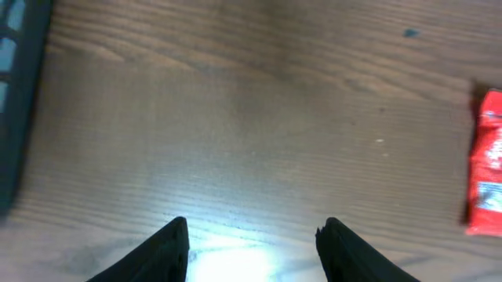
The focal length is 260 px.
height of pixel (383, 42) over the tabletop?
0 mm

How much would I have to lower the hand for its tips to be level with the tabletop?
182 mm

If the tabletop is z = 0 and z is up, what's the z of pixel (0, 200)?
17 mm

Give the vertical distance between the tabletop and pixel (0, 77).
50 mm

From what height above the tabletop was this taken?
278 mm

